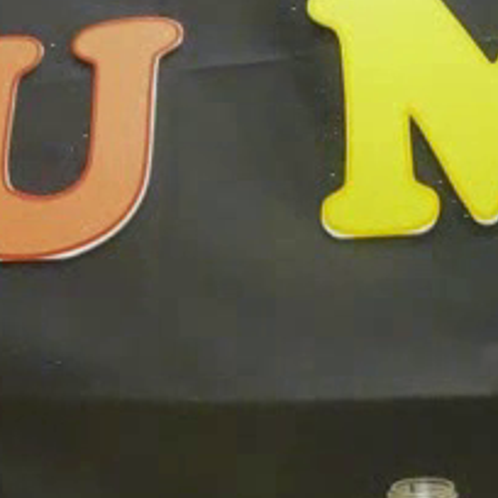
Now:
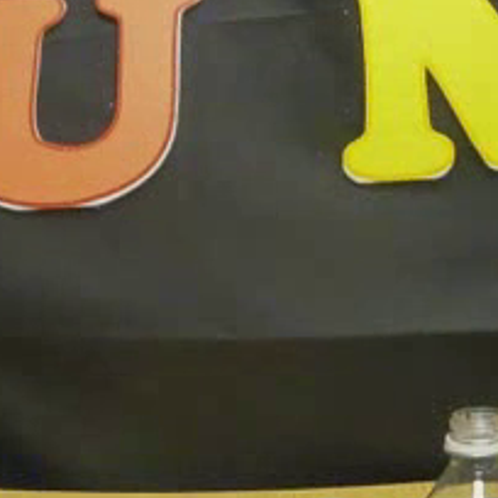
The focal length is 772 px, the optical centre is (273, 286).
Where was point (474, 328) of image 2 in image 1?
[460, 392]
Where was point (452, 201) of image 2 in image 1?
[437, 257]
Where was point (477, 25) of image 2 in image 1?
[464, 69]
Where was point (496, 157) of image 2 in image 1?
[484, 210]
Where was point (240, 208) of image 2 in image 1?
[212, 262]
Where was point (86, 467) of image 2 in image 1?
out of view
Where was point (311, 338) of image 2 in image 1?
[284, 399]
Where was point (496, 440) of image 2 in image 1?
out of view
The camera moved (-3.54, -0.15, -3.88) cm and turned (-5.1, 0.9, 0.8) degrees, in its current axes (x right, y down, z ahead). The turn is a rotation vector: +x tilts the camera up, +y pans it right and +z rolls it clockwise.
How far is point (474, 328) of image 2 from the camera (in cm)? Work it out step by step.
Match in image 1: (460, 392)
Lens distortion: too large to triangulate
Depth: about 69.8 cm
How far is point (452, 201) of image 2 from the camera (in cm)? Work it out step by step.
Match in image 1: (437, 257)
Lens distortion: too large to triangulate
Depth: about 69.8 cm
